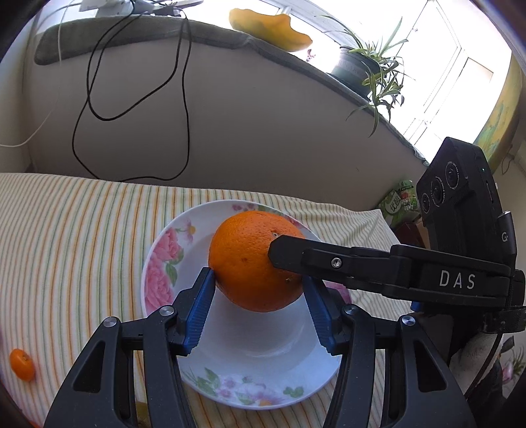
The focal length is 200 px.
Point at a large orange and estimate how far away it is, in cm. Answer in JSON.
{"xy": [253, 260], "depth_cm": 10.9}
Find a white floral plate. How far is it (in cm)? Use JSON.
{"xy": [263, 362], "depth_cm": 12.1}
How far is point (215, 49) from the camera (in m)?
0.235
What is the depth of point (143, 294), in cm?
10.1
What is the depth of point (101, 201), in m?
0.156
